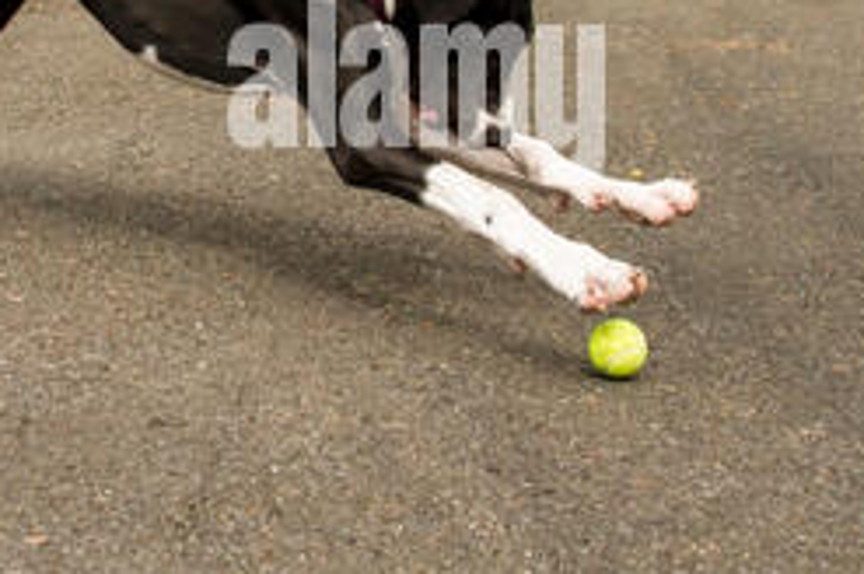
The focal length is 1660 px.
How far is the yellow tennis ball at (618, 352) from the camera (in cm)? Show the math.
Edge pixels: (586, 348), (649, 348)
True size ≈ 13.9 cm
Size in pixels = 649 - 586 = 63 px
Depth = focal length · true size / size in pixels = 1660 · 13.9 / 63 = 366.3 cm
